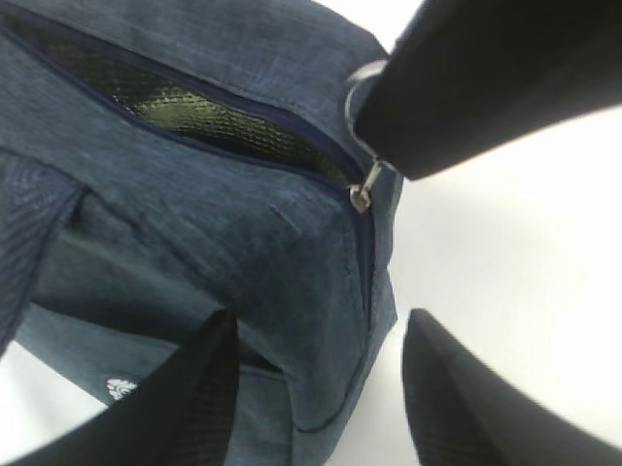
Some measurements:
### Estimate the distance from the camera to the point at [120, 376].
Approximately 7.2 inches.

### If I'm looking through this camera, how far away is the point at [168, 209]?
Approximately 4.2 inches.

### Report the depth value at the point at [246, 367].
Approximately 5.5 inches.

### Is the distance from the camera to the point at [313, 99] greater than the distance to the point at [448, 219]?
Nope.

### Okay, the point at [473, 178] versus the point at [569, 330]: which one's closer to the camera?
The point at [569, 330].

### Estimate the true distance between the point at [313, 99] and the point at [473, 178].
Approximately 8.9 inches.

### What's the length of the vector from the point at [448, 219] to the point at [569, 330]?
Approximately 3.7 inches.

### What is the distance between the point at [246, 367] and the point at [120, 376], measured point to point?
Approximately 2.8 inches.

